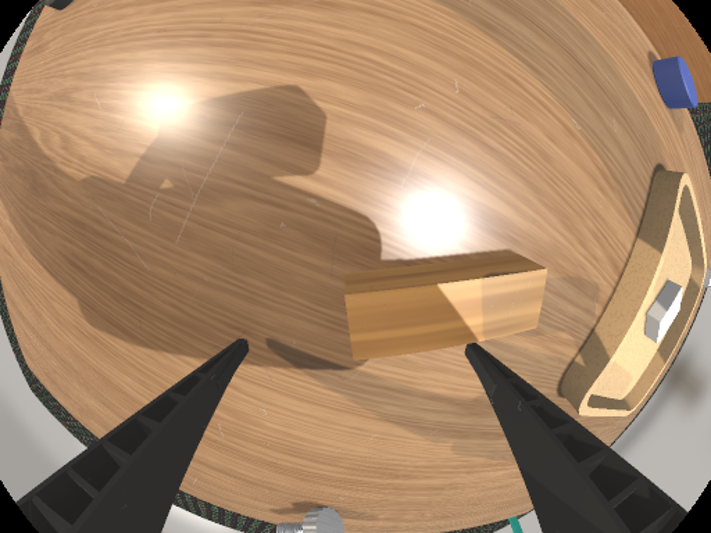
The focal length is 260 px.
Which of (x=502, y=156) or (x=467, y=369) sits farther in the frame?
(x=467, y=369)

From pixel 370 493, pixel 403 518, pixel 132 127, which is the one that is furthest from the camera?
pixel 403 518

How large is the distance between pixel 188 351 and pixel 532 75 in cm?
20.1

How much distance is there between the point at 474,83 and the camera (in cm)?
7.2

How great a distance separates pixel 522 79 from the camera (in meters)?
0.069

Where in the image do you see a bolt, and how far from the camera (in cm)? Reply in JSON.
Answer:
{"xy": [315, 522], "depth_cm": 13.5}

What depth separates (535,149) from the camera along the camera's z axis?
0.258 feet

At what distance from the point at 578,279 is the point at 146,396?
267 millimetres

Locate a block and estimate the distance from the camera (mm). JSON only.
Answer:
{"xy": [442, 304], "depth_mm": 76}

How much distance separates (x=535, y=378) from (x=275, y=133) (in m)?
0.177

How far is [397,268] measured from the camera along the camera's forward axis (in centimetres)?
9.1

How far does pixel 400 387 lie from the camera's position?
0.364 feet

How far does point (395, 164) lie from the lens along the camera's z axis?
81mm

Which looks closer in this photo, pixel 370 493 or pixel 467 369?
pixel 467 369

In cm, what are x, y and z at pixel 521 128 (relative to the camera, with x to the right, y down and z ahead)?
(6.5, -5.4, 7.6)

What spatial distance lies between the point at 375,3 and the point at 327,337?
136 mm

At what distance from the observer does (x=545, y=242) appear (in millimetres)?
91

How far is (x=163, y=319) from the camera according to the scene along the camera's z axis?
9.8 cm

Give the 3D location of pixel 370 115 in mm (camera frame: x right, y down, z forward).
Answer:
(5, -50, 76)
